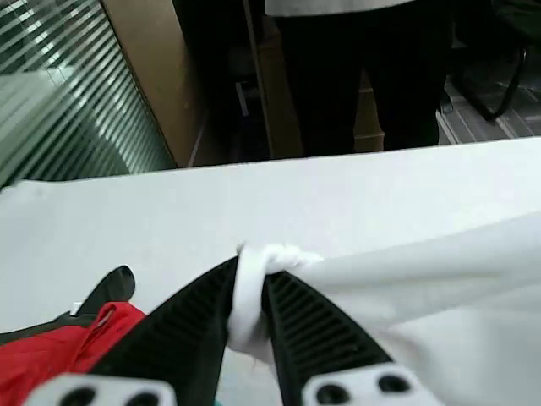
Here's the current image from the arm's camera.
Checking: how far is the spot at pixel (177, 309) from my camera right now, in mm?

Approximately 101 millimeters

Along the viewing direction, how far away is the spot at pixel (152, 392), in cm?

Approximately 7.1 centimeters

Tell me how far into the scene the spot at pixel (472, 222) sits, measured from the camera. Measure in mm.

Approximately 422 millimeters

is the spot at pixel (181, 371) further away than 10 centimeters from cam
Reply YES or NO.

NO

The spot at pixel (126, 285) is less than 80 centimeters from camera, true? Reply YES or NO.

YES

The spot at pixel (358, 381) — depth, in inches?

Approximately 2.9 inches

